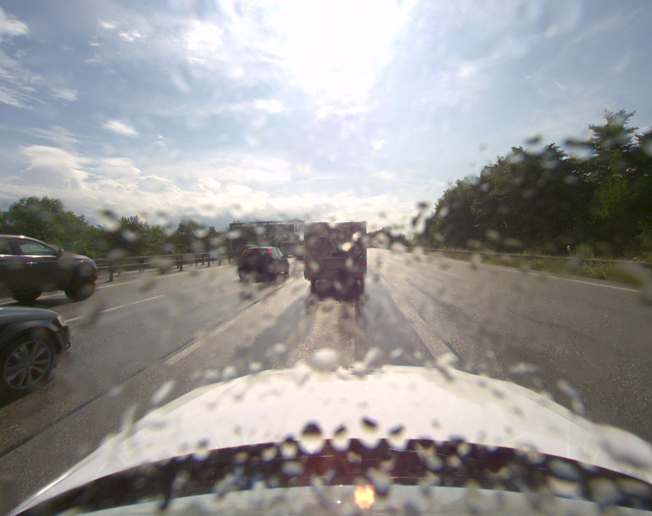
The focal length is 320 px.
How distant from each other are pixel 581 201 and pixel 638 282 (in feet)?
45.1

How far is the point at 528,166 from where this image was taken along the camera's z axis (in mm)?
21679

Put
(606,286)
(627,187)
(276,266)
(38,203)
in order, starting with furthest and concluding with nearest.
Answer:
(38,203)
(627,187)
(276,266)
(606,286)

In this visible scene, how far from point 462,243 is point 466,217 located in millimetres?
3676

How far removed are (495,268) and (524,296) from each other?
10.6 m

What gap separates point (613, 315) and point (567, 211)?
18.6m

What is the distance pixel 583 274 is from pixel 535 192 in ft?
37.1

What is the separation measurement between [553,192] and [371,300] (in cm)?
1958

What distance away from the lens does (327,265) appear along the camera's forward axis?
1080cm

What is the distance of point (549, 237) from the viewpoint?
20.7 meters

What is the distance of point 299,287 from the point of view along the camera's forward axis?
1096 centimetres

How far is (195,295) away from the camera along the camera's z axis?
10.4 metres

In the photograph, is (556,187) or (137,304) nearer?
(137,304)

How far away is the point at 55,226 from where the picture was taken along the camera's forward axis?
41.4 m

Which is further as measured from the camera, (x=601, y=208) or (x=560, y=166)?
(x=560, y=166)

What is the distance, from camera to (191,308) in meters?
8.17

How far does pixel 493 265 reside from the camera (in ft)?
68.2

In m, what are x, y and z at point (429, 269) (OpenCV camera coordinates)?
(6.06, 0.65, 18.40)

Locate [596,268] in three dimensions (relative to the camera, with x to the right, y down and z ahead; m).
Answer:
(11.45, 0.43, 12.75)

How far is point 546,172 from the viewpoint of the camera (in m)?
22.2

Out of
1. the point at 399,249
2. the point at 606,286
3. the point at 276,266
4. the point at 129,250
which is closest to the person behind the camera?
the point at 606,286

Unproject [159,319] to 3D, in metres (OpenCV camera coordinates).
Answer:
(-3.42, 1.25, 7.11)

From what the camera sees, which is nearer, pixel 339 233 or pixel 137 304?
pixel 137 304
